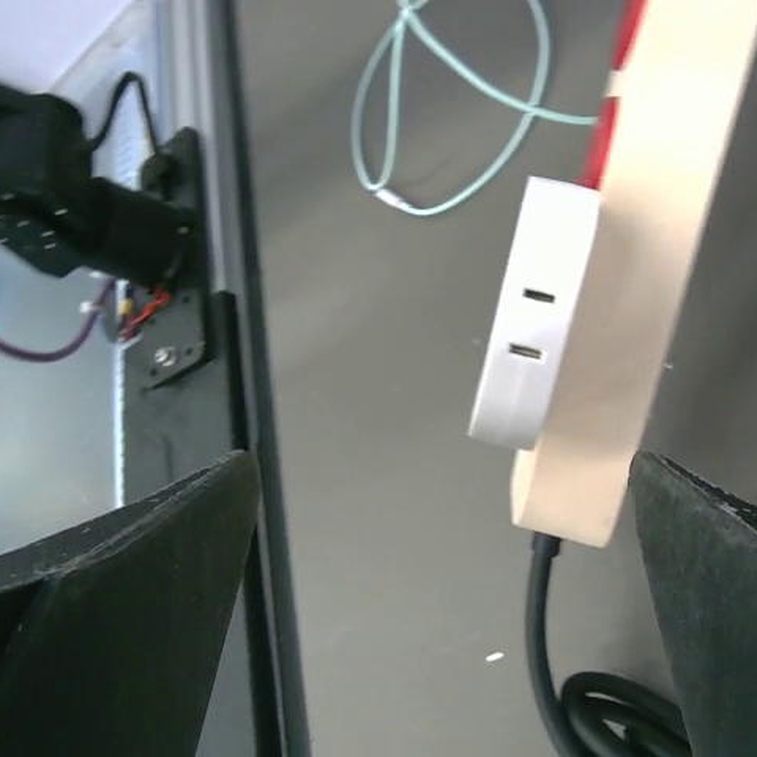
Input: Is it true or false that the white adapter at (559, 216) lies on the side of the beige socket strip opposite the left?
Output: false
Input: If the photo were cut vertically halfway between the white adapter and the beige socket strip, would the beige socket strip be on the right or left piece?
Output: right
